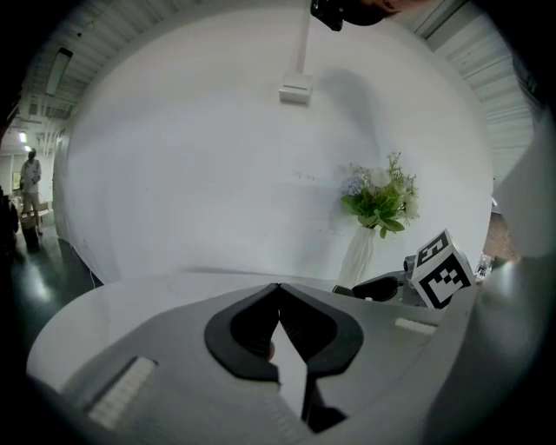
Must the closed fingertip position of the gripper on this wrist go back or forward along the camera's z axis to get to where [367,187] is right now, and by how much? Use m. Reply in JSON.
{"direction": "forward", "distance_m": 0.142}

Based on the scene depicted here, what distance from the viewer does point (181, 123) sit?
1.081ft

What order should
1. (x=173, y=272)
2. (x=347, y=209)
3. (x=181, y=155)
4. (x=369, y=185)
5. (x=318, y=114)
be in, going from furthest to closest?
(x=173, y=272)
(x=181, y=155)
(x=318, y=114)
(x=347, y=209)
(x=369, y=185)

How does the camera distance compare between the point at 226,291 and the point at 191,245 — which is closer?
the point at 226,291

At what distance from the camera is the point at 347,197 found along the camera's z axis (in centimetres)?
27.7

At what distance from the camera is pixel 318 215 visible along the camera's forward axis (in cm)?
37.4

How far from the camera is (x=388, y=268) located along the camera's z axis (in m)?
0.40

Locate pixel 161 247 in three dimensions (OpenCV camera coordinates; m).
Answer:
(-0.463, 0.102, 0.417)

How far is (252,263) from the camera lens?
408 mm

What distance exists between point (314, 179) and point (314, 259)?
0.804 ft

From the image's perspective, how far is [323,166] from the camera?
0.35 meters

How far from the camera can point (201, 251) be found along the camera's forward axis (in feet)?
1.34

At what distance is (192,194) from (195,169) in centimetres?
7.8

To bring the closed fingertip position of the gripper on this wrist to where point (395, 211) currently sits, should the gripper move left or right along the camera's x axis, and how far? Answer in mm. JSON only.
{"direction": "right", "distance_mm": 237}

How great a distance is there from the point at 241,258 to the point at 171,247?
0.29 metres

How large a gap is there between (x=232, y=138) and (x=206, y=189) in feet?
0.57

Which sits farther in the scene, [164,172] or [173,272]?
[173,272]

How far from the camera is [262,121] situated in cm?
32.7

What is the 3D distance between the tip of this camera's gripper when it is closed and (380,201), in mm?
271

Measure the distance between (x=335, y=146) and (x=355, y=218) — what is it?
22.5 centimetres

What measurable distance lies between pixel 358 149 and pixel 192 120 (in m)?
0.54

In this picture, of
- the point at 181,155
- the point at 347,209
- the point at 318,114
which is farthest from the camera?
the point at 181,155

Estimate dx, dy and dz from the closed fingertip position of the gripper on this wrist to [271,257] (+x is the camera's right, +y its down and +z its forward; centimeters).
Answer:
(-2.6, 6.0, 29.2)

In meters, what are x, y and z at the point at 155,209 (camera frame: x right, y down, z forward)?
(-0.465, -0.045, 0.390)

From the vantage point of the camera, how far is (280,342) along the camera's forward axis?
0.19 metres

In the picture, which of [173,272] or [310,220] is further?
[173,272]

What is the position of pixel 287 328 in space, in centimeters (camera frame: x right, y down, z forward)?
(0.9, 8.9, 9.1)
